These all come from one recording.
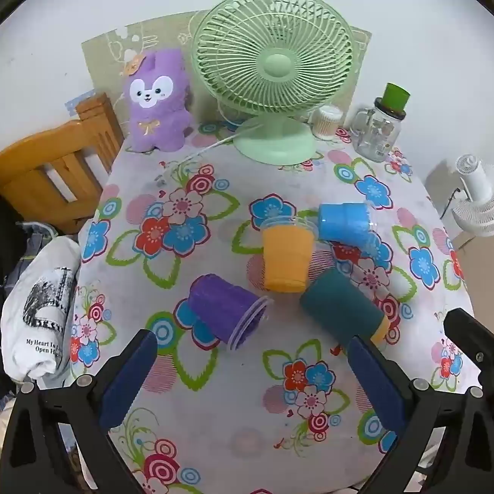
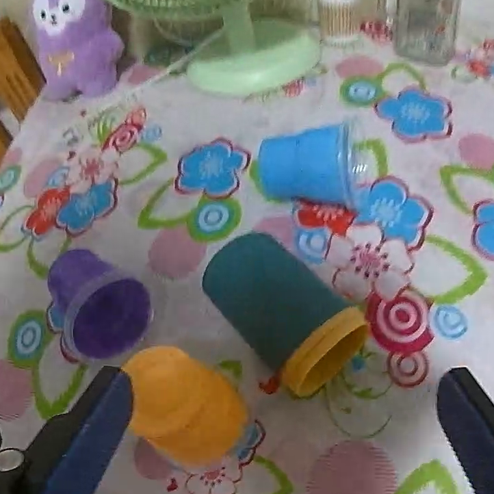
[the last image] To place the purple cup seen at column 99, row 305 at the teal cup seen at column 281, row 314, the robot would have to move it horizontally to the right in the image.
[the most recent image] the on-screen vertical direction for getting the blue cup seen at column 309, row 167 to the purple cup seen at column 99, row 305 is down
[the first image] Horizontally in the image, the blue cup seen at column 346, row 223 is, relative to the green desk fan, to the right.
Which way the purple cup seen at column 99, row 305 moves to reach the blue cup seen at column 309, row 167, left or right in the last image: right.
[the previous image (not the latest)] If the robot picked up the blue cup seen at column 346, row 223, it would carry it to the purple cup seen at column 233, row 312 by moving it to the left in the frame.
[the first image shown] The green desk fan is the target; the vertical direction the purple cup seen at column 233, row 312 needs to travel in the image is up.
